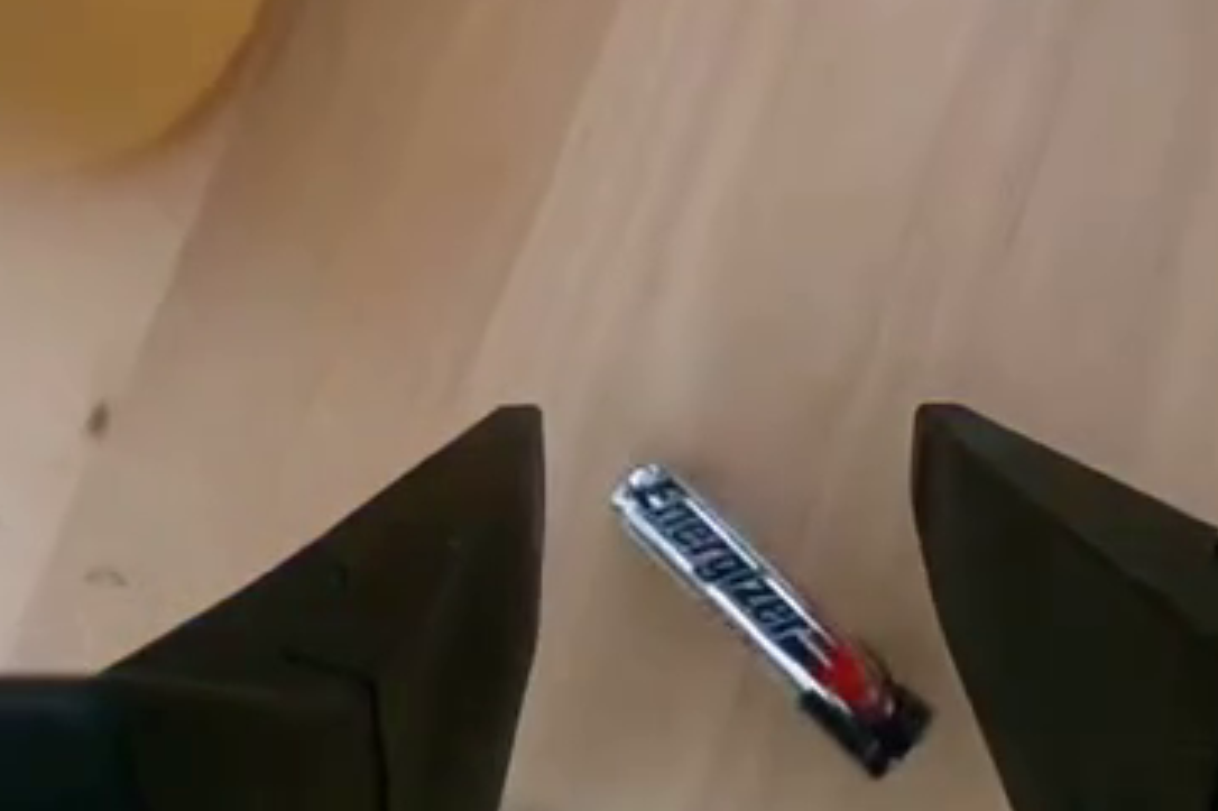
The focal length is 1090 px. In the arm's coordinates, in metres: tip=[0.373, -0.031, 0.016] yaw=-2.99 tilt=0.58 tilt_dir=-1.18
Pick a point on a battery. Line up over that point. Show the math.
Battery: pixel (873, 715)
Going straight down, the gripper lands at: (746, 472)
Gap right in the picture ~ 0.014 m
Gap up in the picture ~ -0.026 m
Picture right, in the arm's axes = (cos(yaw), sin(yaw)) = (cos(-2.99), sin(-2.99)) = (-0.989, -0.151)
Picture up, in the arm's axes = (-sin(yaw), cos(yaw)) = (0.151, -0.989)
Move = gap right * picture right + gap up * picture up = 0.014 * (-0.989, -0.151) + (-0.026) * (0.151, -0.989) = (-0.018, 0.024) m
Target = tip + move = (0.373, -0.031) + (-0.018, 0.024) = (0.355, -0.007) m
Distance to move = sqrt((-0.018)**2 + 0.024**2) = 0.030 m
Lined up to begin with (within 0.02 m)? 0.030 >= 0.02, so no
